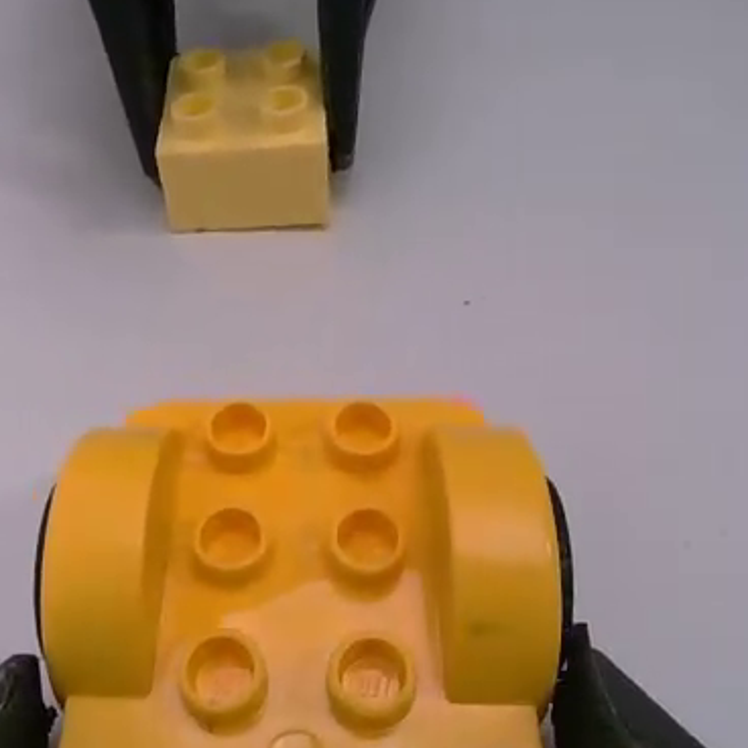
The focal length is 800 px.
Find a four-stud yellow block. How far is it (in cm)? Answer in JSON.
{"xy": [244, 131], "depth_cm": 14.9}
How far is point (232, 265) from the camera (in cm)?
15.7
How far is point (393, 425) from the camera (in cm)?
10.0
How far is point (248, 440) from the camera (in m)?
0.103
